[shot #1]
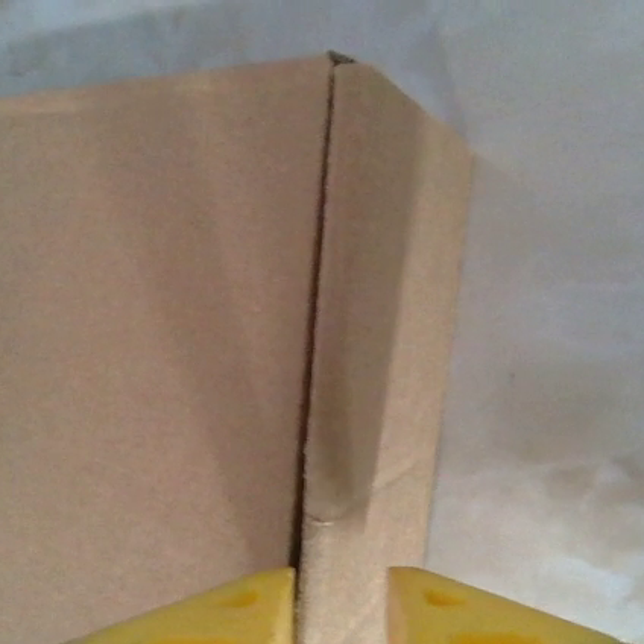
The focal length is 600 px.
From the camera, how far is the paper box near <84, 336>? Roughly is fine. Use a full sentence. Seen from the camera, the paper box near <84, 336> lies at a depth of 113 millimeters.
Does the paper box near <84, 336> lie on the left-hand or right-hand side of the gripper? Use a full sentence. Relative to the end effector, the paper box near <84, 336> falls on the left.
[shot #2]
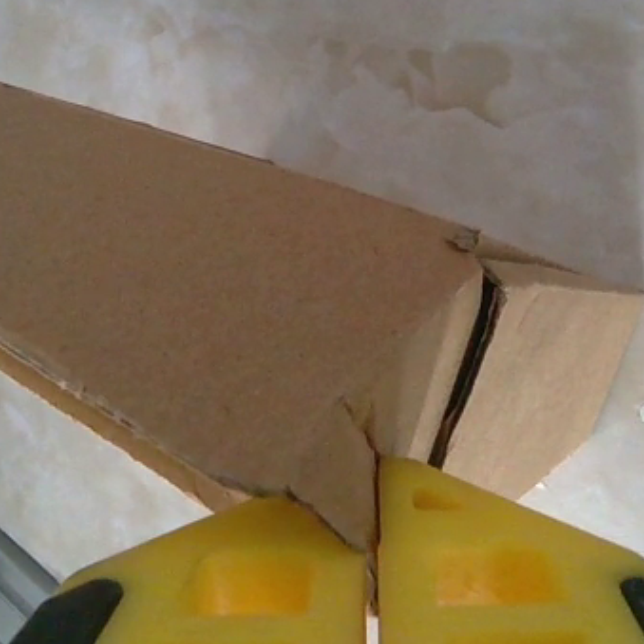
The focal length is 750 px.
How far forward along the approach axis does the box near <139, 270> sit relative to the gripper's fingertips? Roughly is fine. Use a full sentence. To be level with the box near <139, 270>, the gripper must still advance 25 millimeters.
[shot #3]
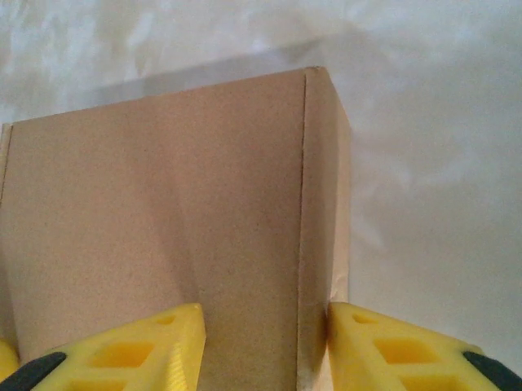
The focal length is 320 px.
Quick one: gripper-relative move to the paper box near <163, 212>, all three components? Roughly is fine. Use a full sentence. In the end effector's own frame, reaching the paper box near <163, 212> takes a move of 32 millimeters to the left, 23 millimeters up and 24 millimeters forward.
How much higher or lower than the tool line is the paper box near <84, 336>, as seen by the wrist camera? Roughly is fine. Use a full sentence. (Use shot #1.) Relative to where the jaws point in the wrist view, the paper box near <84, 336> is 29 millimeters up.
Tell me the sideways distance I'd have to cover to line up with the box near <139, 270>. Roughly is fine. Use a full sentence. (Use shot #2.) The arm's lateral step to align the jaws with the box near <139, 270> is 33 millimeters to the left.
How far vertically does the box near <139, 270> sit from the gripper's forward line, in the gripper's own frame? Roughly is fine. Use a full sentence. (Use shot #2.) From the hand camera's perspective, the box near <139, 270> is offset from the gripper centerline by 19 millimeters up.
